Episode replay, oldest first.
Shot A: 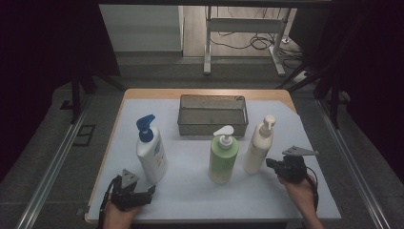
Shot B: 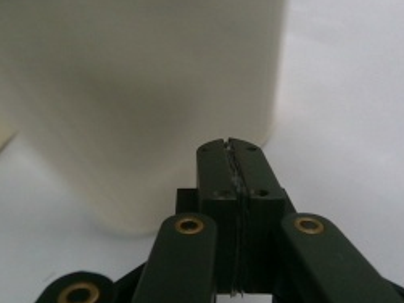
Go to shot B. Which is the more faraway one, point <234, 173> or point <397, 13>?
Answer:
point <397, 13>
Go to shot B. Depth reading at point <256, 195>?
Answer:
0.077 meters
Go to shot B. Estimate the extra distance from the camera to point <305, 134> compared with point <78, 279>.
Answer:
0.103 meters
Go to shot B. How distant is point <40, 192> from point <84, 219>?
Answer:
0.028 meters
